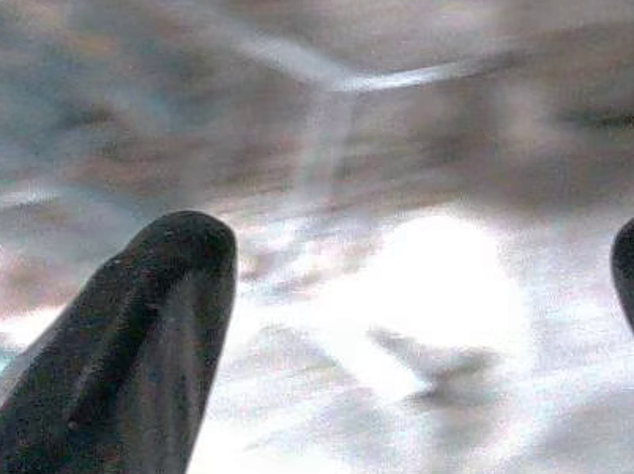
Can you tell me whether the surface at (366, 443) or the surface at (223, 328) is closer to the camera? the surface at (223, 328)
How far would I have to move to get from the surface at (366, 443) to the surface at (374, 350) in a straight line? A rough figure will do. 12 centimeters
Please tell me the depth of the surface at (516, 296) as seen from the camera. A rough figure will do. 79 centimeters
Can you tell how far the surface at (507, 298) is from the camera? A rough figure will do. 79 centimeters
